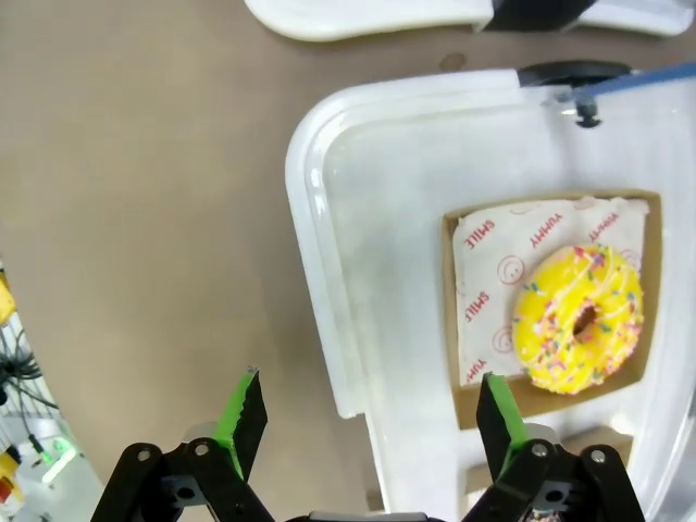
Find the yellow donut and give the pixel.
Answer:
[581, 318]

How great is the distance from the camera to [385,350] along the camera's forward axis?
0.776 feet

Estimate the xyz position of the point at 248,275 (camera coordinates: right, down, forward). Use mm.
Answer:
(-61, 3, 232)

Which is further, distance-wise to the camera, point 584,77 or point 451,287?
point 451,287

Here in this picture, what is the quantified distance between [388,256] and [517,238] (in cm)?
7.7

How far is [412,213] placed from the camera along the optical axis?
213 millimetres

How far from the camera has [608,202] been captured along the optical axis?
204mm

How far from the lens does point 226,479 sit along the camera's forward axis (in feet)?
0.269

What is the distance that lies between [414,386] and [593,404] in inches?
5.91

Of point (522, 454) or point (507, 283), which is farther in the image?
point (507, 283)

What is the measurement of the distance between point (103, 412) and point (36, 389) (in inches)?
12.11

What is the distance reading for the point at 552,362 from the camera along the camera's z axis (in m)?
0.203

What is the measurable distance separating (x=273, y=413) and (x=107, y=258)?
15.7 cm

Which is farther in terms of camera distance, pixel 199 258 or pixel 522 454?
pixel 199 258

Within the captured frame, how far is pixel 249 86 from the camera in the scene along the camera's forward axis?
0.202 m

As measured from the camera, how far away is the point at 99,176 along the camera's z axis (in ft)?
0.703

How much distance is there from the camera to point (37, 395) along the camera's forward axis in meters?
0.427

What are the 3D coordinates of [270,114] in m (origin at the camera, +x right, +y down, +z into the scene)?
(-0.044, -0.087, 0.206)
